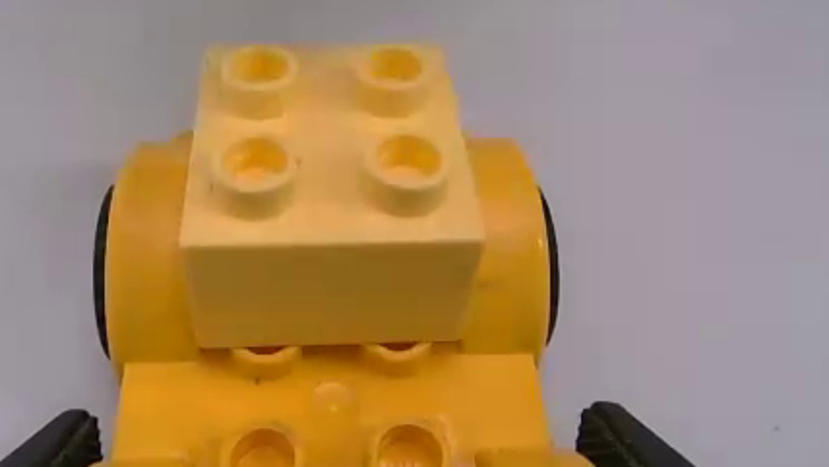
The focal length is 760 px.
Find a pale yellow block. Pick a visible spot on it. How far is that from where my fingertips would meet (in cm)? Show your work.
Where the fingertips would meet: at (345, 450), depth ~ 9.5 cm
Pale yellow block: at (336, 289), depth ~ 8.5 cm
Forward = object depth - fingertip depth = 8.5 - 9.5 = -1.0 cm
Right of the fingertips ~ -0.1 cm
Down from the fingertips ~ -2.2 cm
Total distance = sqrt(forward**2 + right**2 + down**2) = sqrt((-1.0)**2 + (-0.1)**2 + (-2.2)**2) = 2.4 cm
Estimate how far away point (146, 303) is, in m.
0.093
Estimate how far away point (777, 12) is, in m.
0.184
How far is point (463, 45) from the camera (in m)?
0.171
